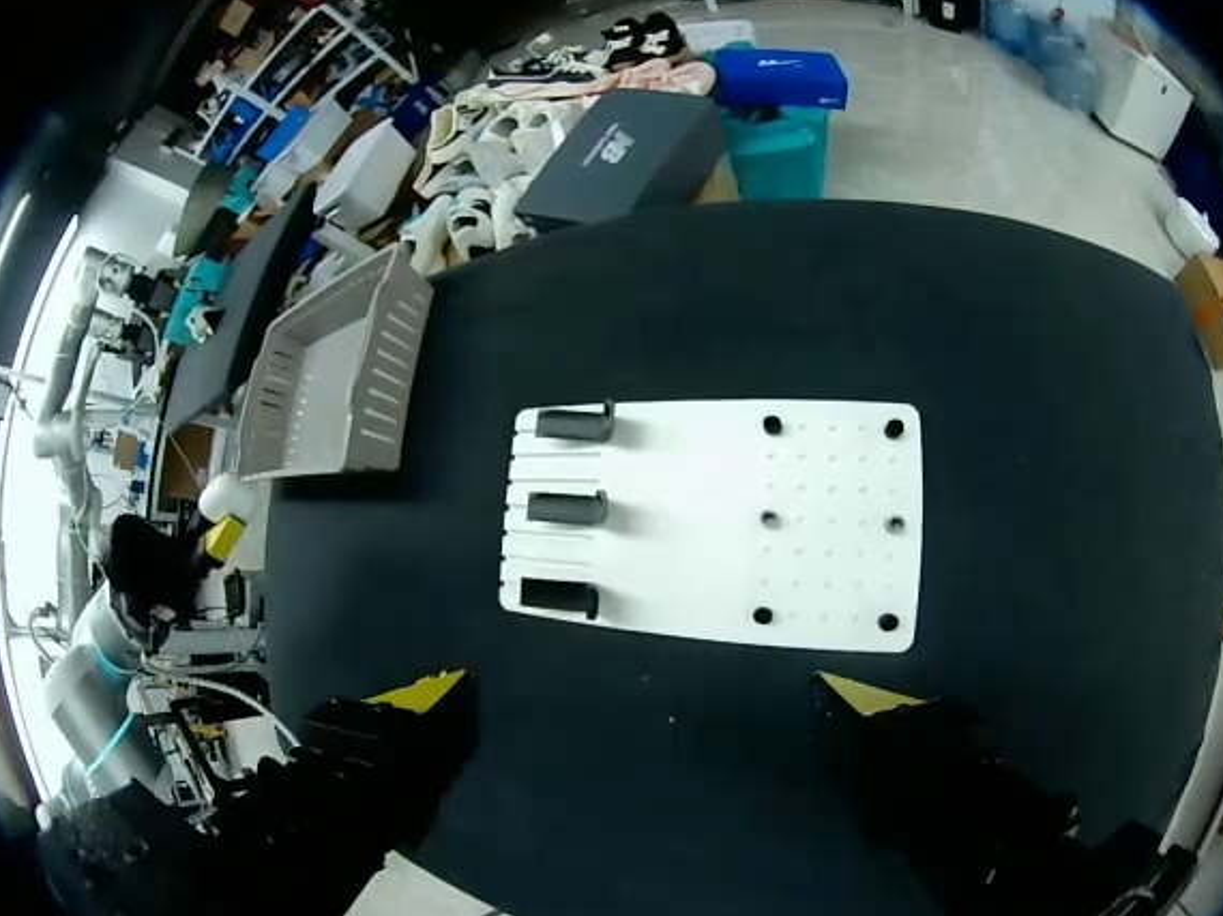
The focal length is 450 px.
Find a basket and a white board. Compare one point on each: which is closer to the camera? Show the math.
Basket: pixel (331, 376), depth ≈ 48.8 cm
White board: pixel (737, 526), depth ≈ 28.5 cm
Compare the depths: 28.5 < 48.8
Closer: white board
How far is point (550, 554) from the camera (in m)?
0.328
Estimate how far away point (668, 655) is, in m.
0.300
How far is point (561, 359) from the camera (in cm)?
35.4
